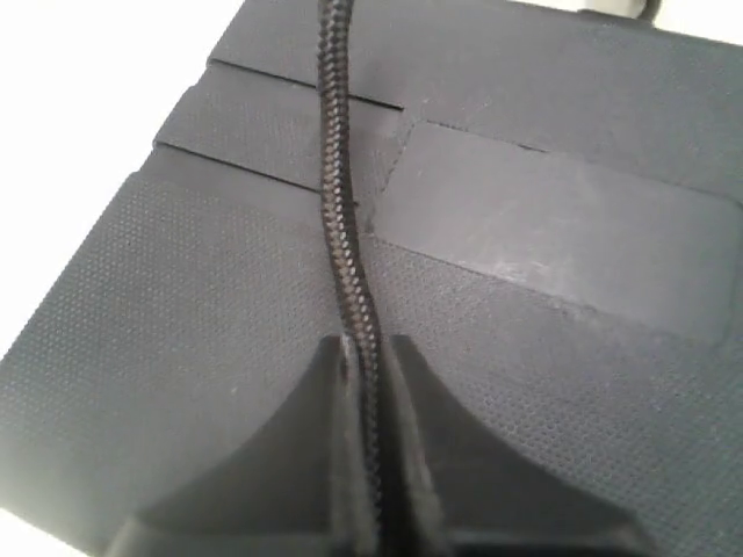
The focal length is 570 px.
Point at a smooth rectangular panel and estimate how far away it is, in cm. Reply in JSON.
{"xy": [546, 226], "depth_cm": 15.8}
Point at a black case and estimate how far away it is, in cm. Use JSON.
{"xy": [175, 290], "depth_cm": 16.2}
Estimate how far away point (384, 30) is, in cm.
19.8
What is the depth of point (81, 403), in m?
0.151
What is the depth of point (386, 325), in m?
0.151
